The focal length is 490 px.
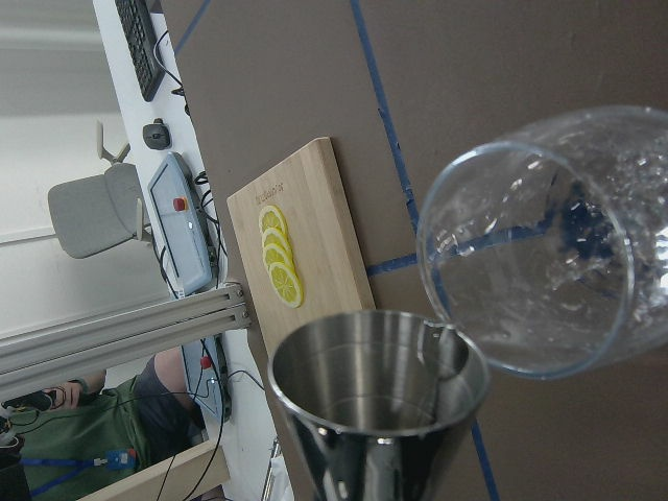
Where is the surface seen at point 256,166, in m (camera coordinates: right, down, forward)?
(-0.101, -0.112, 0.625)

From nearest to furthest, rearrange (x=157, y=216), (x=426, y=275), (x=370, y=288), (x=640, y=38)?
1. (x=426, y=275)
2. (x=640, y=38)
3. (x=370, y=288)
4. (x=157, y=216)

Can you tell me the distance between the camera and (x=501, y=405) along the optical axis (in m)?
0.389

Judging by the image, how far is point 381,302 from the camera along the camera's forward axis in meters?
0.481

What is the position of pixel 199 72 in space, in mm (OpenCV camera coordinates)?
(-194, -260, 698)

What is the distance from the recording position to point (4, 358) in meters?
0.539

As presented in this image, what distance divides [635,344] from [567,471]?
27.9 centimetres

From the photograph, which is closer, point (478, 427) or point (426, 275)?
point (426, 275)

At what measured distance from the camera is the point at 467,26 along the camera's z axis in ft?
1.129

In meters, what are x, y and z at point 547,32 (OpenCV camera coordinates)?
(0.132, -0.137, 0.301)

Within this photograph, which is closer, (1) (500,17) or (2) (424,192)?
(1) (500,17)

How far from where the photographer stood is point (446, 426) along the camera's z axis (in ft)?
0.528

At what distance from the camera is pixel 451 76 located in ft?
1.191

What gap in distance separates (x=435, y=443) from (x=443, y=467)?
0.015 metres

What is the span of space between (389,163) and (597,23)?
193 mm

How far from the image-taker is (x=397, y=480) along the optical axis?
16.3cm

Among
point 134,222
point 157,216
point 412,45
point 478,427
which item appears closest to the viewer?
point 412,45

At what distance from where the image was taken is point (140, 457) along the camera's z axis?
1.505 meters

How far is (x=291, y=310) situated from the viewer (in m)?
0.595

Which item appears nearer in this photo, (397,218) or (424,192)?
(424,192)

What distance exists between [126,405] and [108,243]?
0.780 m

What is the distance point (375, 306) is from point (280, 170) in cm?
19.0

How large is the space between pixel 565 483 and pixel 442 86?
1.022ft
